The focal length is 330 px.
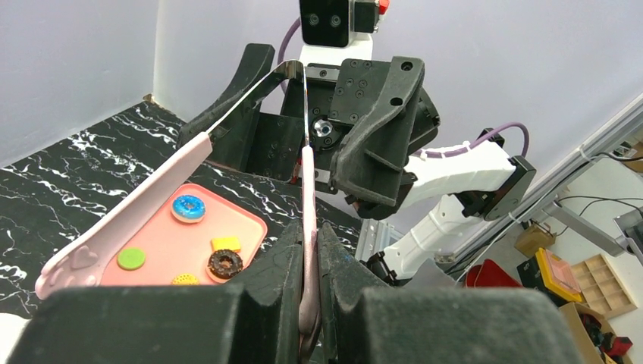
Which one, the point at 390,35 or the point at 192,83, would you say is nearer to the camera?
the point at 390,35

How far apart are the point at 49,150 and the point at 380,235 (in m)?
0.81

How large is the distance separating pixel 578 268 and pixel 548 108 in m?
2.42

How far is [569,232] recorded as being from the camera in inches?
105.74

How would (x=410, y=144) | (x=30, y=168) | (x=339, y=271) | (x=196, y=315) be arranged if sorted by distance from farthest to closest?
(x=30, y=168), (x=410, y=144), (x=339, y=271), (x=196, y=315)

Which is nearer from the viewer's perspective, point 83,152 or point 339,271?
point 339,271

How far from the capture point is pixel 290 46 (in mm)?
758

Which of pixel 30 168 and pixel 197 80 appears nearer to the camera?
pixel 30 168

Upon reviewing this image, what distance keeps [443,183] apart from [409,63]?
0.781 ft

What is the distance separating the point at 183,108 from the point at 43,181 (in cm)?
41.7

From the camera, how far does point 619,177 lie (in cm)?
207.1

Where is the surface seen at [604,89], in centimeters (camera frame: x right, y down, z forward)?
(56.4, -18.6, 63.2)

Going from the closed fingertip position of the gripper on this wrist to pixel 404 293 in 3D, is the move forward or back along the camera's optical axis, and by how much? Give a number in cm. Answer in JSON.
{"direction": "back", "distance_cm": 11.7}

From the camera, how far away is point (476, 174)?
17.08 inches

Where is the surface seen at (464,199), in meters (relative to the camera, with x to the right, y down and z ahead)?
(0.240, 0.022, 0.527)

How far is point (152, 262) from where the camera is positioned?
593mm

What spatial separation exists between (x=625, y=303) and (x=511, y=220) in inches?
78.01

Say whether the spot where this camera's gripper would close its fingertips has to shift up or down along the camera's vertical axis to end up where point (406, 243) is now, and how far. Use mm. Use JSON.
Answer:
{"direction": "down", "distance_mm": 91}

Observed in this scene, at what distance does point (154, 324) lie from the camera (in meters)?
0.03

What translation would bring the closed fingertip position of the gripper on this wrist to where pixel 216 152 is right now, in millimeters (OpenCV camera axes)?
(-60, -38, 57)

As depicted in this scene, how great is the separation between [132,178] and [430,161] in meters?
0.62

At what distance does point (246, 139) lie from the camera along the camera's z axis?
23.9 centimetres

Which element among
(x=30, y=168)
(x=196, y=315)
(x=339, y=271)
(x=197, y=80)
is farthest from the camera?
(x=197, y=80)

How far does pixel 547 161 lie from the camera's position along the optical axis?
735 millimetres

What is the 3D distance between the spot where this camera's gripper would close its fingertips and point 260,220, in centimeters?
63.6

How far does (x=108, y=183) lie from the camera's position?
2.217 ft

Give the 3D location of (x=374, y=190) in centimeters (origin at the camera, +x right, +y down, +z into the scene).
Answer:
(3.6, 0.3, 20.3)
